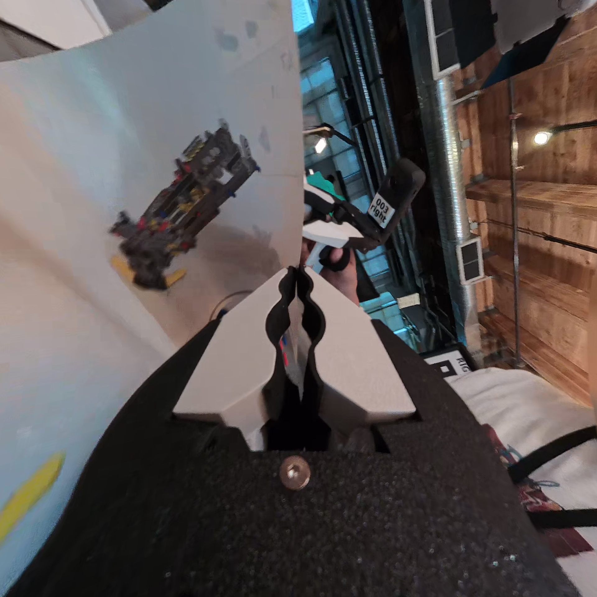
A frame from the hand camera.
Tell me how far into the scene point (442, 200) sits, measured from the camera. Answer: Maybe 358.3 cm.
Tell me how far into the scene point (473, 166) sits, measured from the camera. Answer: Maybe 381.8 cm.
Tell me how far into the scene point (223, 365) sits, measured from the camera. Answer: Maybe 7.8 cm.
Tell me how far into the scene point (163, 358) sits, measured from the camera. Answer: Maybe 16.0 cm.
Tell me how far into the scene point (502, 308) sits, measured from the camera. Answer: Maybe 469.9 cm.
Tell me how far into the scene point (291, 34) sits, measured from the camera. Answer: Maybe 10.3 cm.
